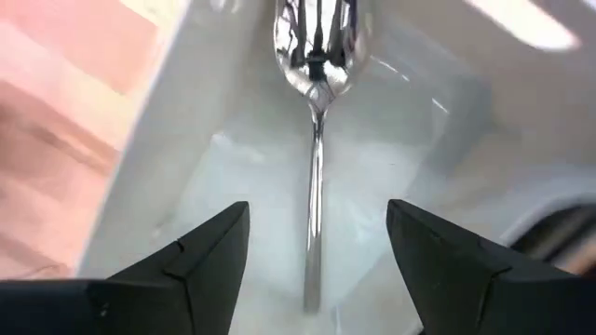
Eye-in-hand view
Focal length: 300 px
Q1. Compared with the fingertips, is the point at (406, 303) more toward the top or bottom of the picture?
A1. bottom

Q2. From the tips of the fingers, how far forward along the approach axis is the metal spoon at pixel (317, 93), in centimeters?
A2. 5.0 centimeters

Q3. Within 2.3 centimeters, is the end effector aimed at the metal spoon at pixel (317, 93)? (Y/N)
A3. N

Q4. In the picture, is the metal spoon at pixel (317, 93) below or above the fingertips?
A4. above

